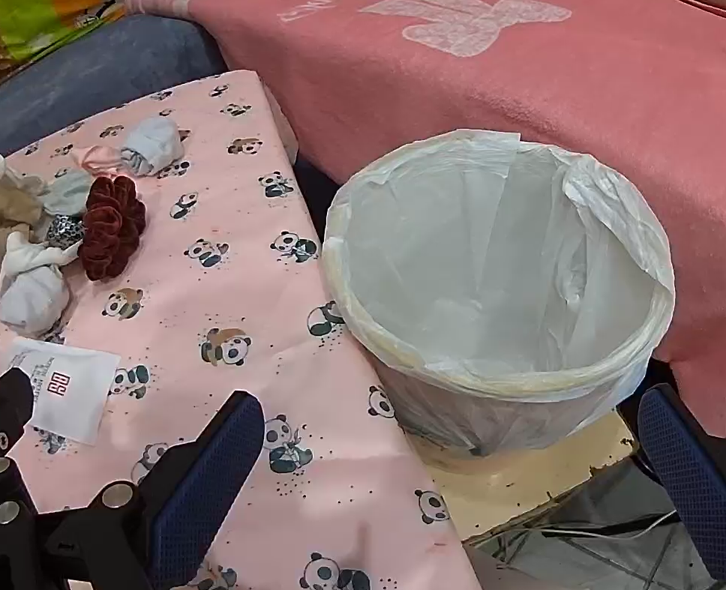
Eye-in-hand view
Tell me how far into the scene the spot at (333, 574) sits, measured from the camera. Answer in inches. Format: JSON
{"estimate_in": 7.8}

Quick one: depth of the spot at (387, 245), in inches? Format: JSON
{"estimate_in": 16.1}

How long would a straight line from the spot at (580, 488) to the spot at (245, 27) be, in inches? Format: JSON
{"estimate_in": 30.8}

